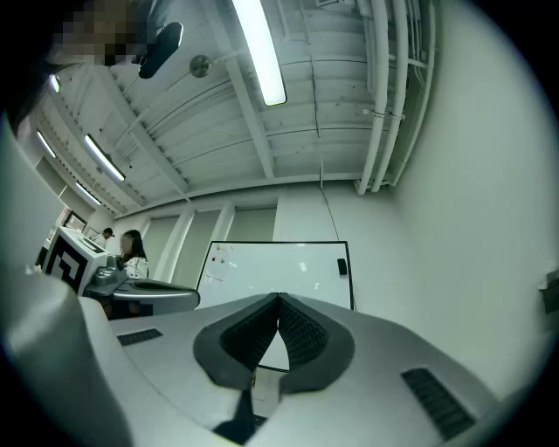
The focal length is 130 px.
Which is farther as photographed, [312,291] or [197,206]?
[197,206]

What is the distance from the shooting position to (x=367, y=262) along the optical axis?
112.3cm

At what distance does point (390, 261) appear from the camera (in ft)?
3.50

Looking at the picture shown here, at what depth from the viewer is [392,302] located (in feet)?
2.85

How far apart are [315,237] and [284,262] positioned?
55.7 cm

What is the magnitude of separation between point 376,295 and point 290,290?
2.651 ft

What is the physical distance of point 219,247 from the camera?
1.16 m

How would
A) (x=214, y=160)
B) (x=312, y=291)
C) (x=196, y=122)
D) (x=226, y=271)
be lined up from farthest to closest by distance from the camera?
(x=214, y=160) → (x=196, y=122) → (x=226, y=271) → (x=312, y=291)

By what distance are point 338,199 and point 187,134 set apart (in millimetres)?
2230

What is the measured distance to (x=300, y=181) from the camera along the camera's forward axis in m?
1.73

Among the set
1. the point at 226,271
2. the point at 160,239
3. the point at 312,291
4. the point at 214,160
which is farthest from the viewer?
the point at 160,239

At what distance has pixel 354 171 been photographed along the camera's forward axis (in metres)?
1.56

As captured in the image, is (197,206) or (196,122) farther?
(197,206)

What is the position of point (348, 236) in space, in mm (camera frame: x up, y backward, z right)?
(-111, -1311, 734)

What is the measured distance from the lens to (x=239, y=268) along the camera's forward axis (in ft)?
3.33

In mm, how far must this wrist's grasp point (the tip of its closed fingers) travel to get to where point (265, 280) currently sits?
897

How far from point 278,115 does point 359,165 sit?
1.25m

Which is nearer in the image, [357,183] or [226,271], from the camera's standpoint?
[226,271]

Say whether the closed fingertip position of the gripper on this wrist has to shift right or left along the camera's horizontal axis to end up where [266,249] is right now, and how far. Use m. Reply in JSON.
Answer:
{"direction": "left", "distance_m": 0.099}

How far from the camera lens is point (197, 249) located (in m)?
1.84

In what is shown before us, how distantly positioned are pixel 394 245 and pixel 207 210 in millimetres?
2833

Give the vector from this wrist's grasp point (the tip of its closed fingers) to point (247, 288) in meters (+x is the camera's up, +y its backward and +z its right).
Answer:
(-0.415, -0.809, -0.233)

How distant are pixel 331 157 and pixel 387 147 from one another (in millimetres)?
715

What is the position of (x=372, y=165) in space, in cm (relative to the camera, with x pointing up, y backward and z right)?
(64.5, -117.1, 98.8)

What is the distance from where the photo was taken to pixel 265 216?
76.22 inches

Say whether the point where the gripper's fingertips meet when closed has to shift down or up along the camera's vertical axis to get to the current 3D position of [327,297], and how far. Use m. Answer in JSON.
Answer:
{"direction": "down", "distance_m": 0.418}

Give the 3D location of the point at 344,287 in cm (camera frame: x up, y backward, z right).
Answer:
(-41.4, -78.4, 43.1)
